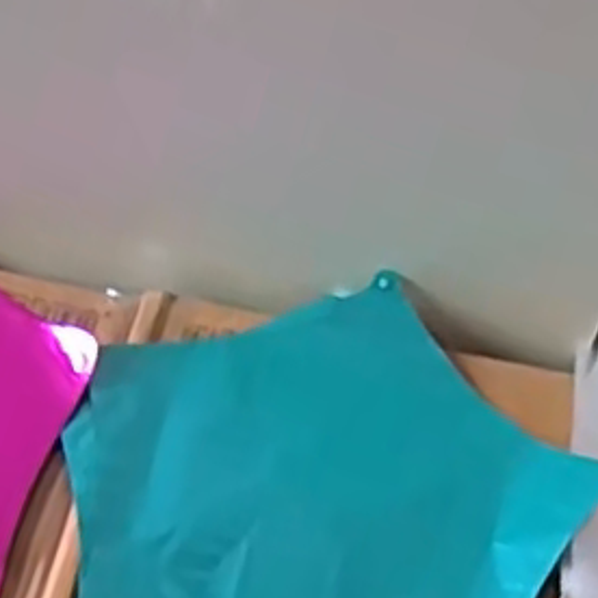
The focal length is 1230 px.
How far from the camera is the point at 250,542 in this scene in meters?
0.530

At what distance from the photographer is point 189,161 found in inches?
27.01

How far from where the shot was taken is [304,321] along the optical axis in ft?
2.103

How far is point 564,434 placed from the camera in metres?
0.615

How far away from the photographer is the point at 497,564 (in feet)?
1.768

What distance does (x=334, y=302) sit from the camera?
0.648 m

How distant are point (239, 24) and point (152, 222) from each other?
11.3cm

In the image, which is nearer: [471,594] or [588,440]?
[471,594]

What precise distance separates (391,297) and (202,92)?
15.2 centimetres

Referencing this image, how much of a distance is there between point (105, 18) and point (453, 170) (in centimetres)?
21.3

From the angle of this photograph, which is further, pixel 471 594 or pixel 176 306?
pixel 176 306

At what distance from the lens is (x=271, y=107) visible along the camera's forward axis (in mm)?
695

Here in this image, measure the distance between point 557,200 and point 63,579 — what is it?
0.369 metres

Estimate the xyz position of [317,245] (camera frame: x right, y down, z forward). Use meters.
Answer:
(0.010, -0.029, 0.718)

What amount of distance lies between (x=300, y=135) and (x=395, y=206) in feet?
0.228

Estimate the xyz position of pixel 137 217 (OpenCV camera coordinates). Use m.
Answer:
(-0.089, -0.044, 0.682)

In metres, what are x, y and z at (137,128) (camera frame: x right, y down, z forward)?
(-0.087, -0.090, 0.672)

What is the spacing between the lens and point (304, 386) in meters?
0.606

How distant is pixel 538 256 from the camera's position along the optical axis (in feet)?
2.386

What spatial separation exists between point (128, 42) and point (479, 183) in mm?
213
